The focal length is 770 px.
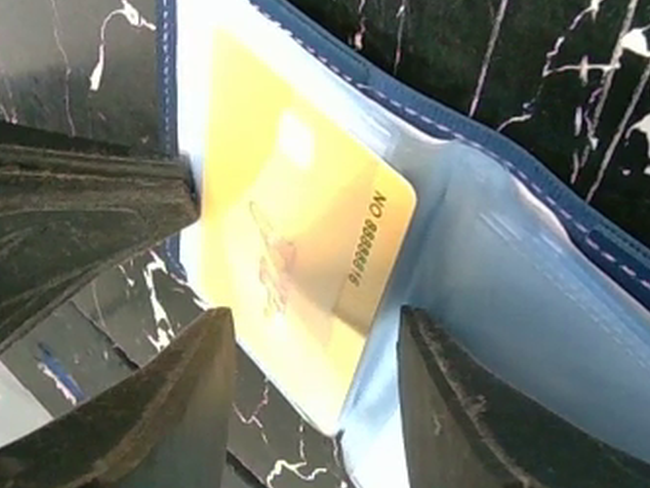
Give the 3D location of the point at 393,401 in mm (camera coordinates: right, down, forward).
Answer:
(14, 33, 164)

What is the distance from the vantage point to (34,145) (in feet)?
0.526

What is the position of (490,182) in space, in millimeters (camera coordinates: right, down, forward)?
(26, -10, 118)

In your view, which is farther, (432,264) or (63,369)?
(63,369)

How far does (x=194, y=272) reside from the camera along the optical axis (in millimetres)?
206

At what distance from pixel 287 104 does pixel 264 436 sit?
0.420 feet

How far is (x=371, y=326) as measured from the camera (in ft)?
0.503

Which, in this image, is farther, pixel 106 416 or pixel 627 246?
pixel 627 246

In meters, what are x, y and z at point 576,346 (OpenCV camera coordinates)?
(0.037, 0.015, 0.114)

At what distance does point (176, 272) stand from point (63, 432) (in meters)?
0.145

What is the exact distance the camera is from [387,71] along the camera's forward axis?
0.131 metres

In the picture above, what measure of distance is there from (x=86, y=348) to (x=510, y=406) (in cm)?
27.2

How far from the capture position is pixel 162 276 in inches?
9.34

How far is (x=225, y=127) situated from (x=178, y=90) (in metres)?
0.018

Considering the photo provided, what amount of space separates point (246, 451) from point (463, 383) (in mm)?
165

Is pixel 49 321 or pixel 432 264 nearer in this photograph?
pixel 432 264

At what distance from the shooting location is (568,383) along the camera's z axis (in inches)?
4.61

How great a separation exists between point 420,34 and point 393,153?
20 mm

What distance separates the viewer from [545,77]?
0.361ft

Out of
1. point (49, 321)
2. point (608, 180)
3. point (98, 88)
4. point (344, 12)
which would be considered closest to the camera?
point (608, 180)

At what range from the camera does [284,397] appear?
0.713 feet

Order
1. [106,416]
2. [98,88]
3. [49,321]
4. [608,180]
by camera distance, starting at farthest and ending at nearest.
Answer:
[49,321]
[98,88]
[608,180]
[106,416]

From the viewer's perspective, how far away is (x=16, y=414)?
504 millimetres
